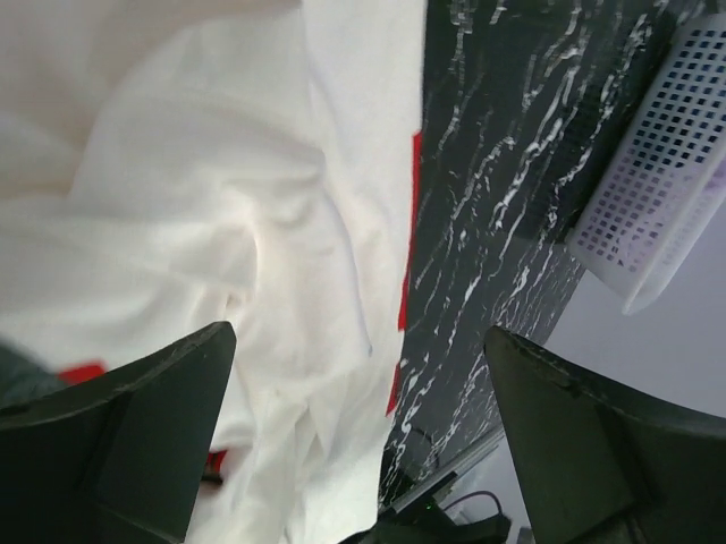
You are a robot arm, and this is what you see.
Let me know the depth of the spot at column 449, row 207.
330 mm.

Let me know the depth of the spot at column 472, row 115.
291 mm.

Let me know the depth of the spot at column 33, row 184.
132 mm.

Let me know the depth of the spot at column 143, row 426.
90 mm.

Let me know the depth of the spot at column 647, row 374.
733 mm.

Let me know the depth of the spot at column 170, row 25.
133 mm.

